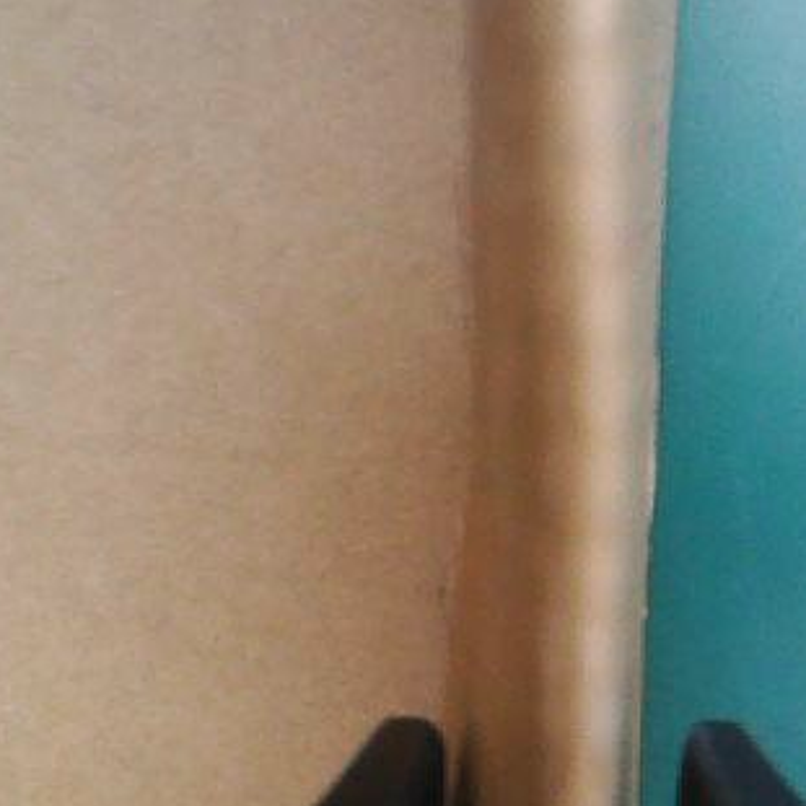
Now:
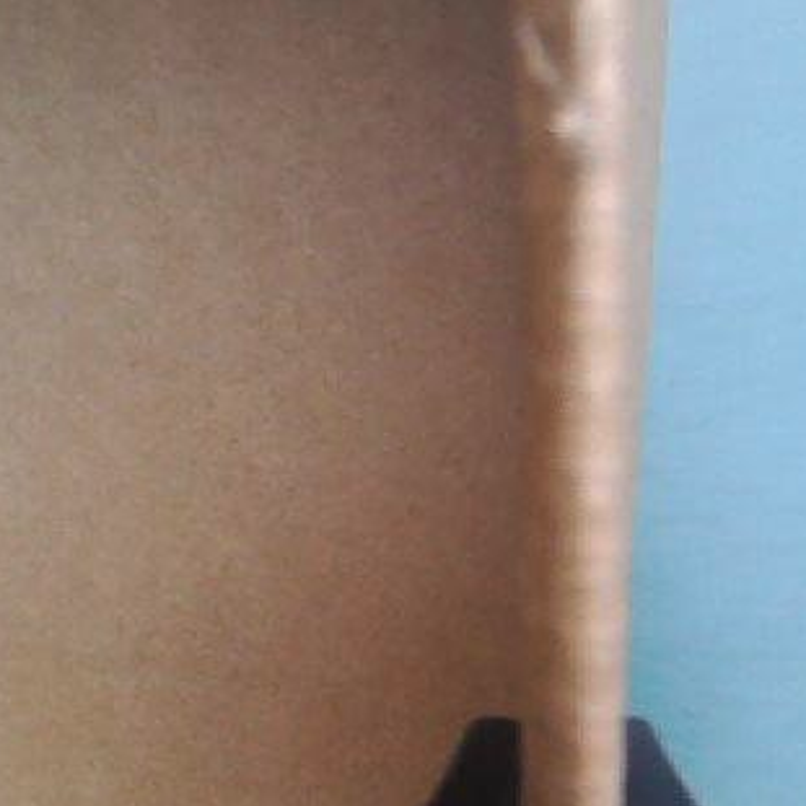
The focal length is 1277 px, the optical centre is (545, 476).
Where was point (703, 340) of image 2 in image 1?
out of view
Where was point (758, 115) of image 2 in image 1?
out of view
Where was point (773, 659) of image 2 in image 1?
out of view
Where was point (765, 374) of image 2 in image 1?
out of view
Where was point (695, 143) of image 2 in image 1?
out of view
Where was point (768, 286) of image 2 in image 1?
out of view
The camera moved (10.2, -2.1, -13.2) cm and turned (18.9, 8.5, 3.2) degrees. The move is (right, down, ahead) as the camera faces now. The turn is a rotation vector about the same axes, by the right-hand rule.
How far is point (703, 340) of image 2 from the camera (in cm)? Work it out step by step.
Match in image 1: out of view, so can't triangulate
Depth by eye ~ 29.8 cm
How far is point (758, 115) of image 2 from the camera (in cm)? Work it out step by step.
Match in image 1: out of view, so can't triangulate
Depth by eye ~ 30.0 cm
